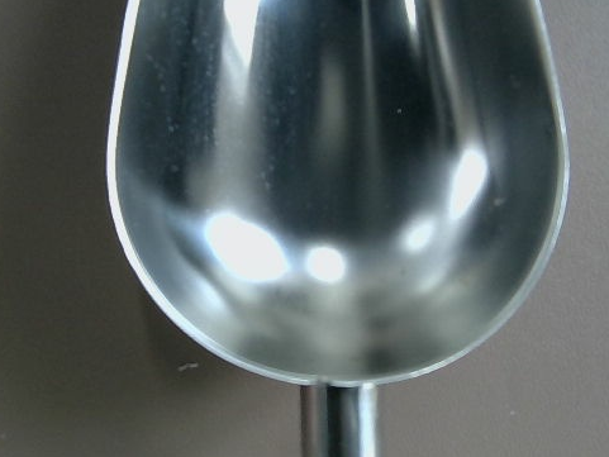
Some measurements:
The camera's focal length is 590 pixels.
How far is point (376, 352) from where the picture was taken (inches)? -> 4.8in
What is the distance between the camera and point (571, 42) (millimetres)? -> 167mm
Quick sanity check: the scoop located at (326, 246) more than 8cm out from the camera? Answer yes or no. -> yes
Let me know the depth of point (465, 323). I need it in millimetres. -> 129mm
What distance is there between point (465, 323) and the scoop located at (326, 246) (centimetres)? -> 3.6cm
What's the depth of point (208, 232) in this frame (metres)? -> 0.132m
